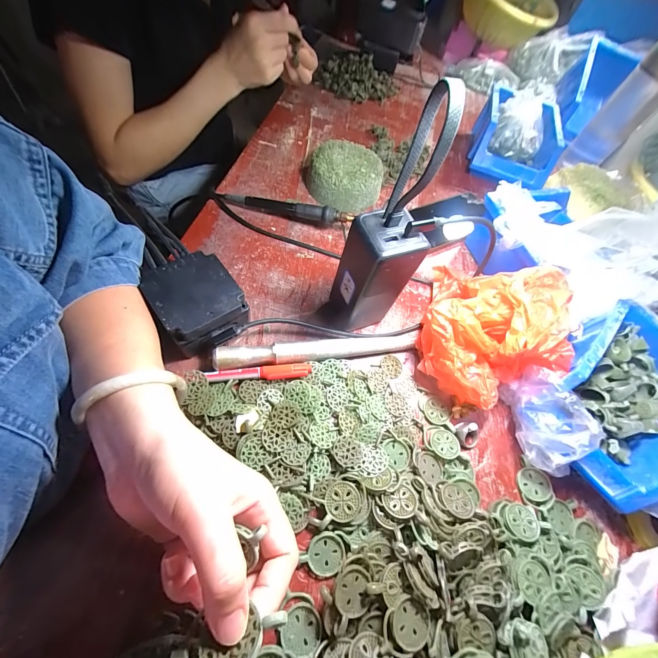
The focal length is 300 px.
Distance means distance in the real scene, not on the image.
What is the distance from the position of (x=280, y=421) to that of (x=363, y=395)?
0.288ft

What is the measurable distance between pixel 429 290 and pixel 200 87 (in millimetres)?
403

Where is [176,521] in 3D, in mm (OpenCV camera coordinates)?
(-75, 94, 148)

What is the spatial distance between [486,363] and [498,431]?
7.5 centimetres

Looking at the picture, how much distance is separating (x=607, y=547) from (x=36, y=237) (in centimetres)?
53.8

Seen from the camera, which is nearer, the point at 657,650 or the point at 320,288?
the point at 657,650

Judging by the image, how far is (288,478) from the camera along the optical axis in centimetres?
25.4

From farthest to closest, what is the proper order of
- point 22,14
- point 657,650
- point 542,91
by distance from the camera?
point 542,91, point 22,14, point 657,650

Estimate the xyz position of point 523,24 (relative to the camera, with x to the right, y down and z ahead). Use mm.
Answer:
(482, -751, 744)

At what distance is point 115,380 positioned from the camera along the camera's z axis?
194mm

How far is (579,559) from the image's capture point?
263 mm

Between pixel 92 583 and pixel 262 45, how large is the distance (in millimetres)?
575

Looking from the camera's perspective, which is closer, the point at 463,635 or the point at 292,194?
the point at 463,635

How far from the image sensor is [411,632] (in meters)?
0.209

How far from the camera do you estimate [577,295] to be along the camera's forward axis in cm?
35.0

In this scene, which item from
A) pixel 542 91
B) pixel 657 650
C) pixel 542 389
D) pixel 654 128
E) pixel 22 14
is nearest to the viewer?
pixel 657 650

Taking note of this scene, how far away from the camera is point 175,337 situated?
0.885 ft

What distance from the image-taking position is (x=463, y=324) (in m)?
0.284

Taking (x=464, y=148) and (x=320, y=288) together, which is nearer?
(x=320, y=288)

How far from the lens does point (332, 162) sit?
0.422 metres

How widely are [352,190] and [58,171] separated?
1.015 ft

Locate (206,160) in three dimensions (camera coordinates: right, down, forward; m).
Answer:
(-0.248, -0.342, 0.613)

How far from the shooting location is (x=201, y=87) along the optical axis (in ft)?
1.297
